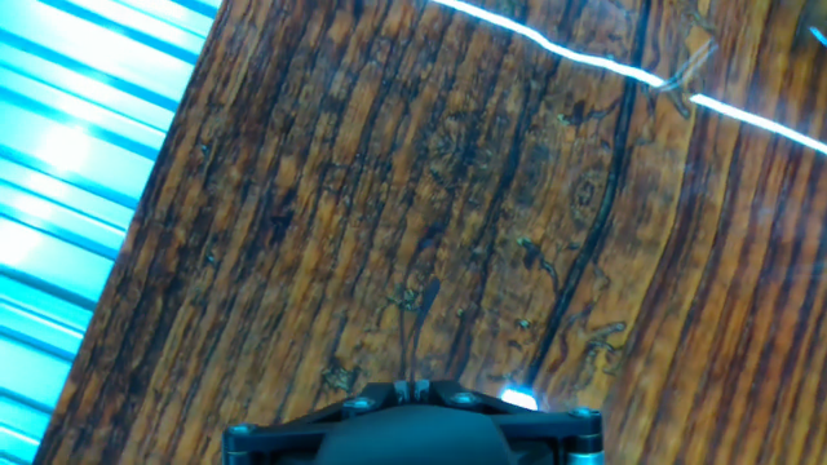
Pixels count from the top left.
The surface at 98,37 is 0.0 centimeters above the table.
